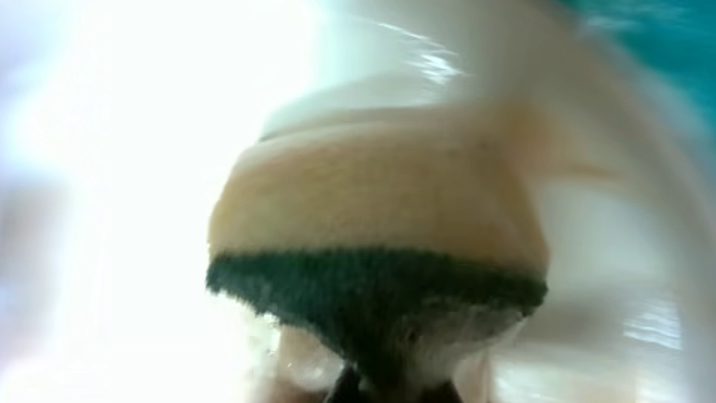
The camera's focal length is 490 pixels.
d(the spot at pixel [26, 187], the spot at pixel [610, 281]) (centimetres): 13.3
the spot at pixel [115, 273] depth estimate (centimetres): 12.2
camera-to-spot at pixel [610, 281] distance (centimetres): 9.6
the spot at pixel [606, 109] distance from viewpoint (centimetres): 8.8
